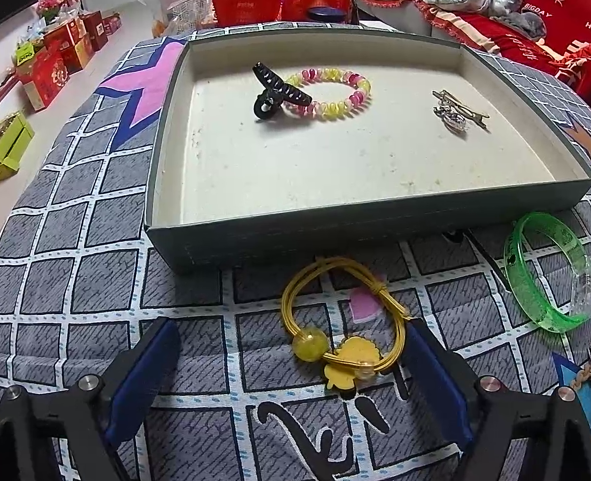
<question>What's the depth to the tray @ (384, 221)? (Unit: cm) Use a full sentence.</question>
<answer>The distance from the camera to the tray @ (384, 221) is 12.2 cm.</answer>
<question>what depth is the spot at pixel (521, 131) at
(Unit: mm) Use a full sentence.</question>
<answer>Seen from the camera, the spot at pixel (521, 131) lies at a depth of 206 mm.</answer>
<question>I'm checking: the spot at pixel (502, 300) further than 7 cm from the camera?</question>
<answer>Yes.</answer>
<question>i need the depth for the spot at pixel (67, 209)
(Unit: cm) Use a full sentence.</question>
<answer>From the lens, the spot at pixel (67, 209) is about 15.1 cm away.</answer>
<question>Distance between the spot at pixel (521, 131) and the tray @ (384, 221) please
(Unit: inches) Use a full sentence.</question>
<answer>The 3D distance between the spot at pixel (521, 131) and the tray @ (384, 221) comes to 8.3 in.</answer>
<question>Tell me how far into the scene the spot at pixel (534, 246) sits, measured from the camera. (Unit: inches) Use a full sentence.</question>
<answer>The distance between the lens and the spot at pixel (534, 246) is 5.7 in.</answer>
